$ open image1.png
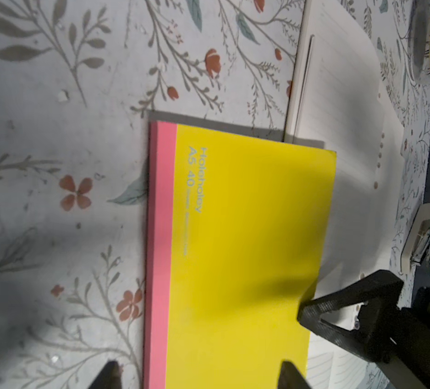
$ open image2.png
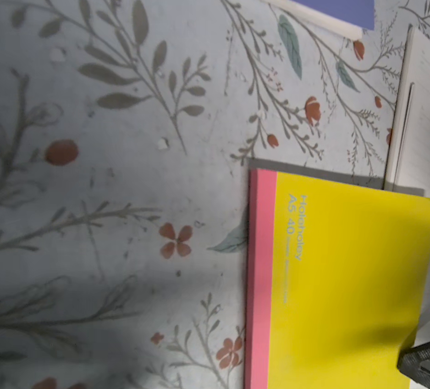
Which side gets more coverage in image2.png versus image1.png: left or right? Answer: Left
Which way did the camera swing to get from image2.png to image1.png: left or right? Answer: Right
